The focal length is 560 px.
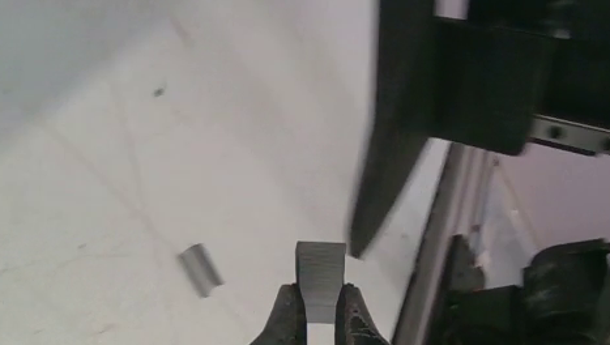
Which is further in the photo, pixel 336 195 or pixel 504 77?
pixel 336 195

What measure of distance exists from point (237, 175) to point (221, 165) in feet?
0.04

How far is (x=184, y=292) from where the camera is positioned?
0.29 m

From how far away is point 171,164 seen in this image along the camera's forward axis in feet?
1.00

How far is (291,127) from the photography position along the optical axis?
40.3cm

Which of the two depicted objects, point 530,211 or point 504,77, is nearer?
point 504,77

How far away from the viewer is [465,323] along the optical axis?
1.558 ft

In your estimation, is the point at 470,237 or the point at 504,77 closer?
the point at 504,77

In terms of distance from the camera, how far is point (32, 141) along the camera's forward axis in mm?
248

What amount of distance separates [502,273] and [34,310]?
21.83 inches

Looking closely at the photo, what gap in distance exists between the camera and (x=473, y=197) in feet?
2.09

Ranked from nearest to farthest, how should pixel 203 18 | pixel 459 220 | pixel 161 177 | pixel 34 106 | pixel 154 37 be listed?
pixel 34 106, pixel 161 177, pixel 154 37, pixel 203 18, pixel 459 220

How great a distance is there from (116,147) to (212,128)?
70mm

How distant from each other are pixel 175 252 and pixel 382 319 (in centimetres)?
20.0

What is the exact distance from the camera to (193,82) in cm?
33.8

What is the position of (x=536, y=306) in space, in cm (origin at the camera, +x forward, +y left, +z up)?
(43.0, -18.4, -10.6)

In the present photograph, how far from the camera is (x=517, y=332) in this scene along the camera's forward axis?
1.466 ft

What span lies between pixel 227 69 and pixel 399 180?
0.20 meters

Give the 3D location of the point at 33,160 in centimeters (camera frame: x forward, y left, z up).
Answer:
(24.6, 11.6, 0.5)

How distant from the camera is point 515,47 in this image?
19.4 centimetres

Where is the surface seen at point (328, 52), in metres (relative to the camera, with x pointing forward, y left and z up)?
(0.473, -0.020, 0.097)

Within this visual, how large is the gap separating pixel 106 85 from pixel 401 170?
0.548 feet

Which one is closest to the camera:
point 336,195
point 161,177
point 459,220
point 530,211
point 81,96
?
point 81,96
